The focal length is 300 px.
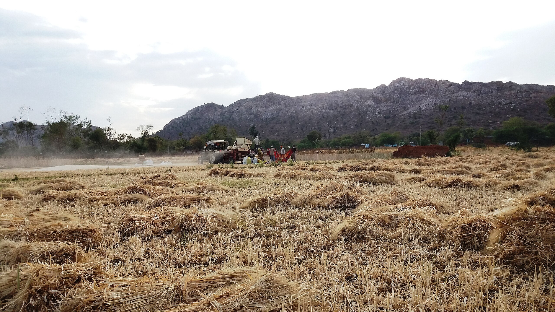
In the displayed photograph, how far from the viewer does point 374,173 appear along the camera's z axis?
952cm

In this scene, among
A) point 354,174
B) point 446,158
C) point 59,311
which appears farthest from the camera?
point 446,158

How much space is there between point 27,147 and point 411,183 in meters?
52.5

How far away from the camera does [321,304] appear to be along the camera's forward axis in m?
2.21

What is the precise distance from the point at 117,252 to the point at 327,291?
2470mm

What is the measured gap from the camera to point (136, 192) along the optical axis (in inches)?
290

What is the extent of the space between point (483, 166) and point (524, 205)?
1343 centimetres

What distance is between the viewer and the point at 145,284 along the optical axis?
7.11ft

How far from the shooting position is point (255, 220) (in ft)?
15.9

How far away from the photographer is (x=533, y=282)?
7.91 feet

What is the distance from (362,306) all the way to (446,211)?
363cm

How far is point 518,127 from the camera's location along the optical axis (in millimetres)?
49219

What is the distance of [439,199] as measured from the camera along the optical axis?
582 cm

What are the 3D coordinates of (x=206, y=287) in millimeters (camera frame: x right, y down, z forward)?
(-527, 969, 2199)

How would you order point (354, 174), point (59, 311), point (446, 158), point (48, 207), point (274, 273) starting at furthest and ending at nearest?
point (446, 158) > point (354, 174) > point (48, 207) > point (274, 273) > point (59, 311)

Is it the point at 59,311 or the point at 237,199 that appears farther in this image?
the point at 237,199

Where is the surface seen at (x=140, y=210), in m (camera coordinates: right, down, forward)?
(-2.48, 0.98, 5.39)

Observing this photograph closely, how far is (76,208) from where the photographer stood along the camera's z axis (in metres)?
5.96

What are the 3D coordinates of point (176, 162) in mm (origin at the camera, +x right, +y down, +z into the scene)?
(-11597, 735, 34250)

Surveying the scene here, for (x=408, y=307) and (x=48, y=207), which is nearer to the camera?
(x=408, y=307)

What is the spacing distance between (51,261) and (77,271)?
2.68ft

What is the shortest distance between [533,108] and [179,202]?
9885cm

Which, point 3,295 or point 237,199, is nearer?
point 3,295
